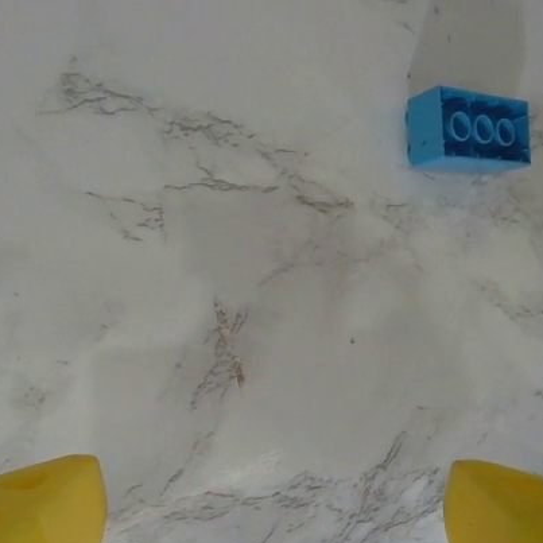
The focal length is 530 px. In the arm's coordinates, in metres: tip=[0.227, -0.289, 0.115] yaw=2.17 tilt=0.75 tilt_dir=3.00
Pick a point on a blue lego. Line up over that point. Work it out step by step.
Blue lego: at (469, 128)
Going straight down, the gripper lands at: (118, 408)
Gap right in the image ≈ 0.151 m
Gap up in the image ≈ 0.121 m
Image right, in the arm's axes = (cos(yaw), sin(yaw)) = (cos(2.17), sin(2.17)) = (-0.564, 0.826)
Image up, in the arm's axes = (-sin(yaw), cos(yaw)) = (-0.826, -0.564)
Move = gap right × image right + gap up × image up = 0.151 × (-0.564, 0.826) + 0.121 × (-0.826, -0.564) = (-0.185, 0.056) m
Goal = tip + move = (0.227, -0.289) + (-0.185, 0.056) = (0.042, -0.233) m
Distance to move = √((-0.185)² + 0.056²) = 0.193 m
Lined up to begin with (within 0.02 m)? 0.193 ≥ 0.02, so no
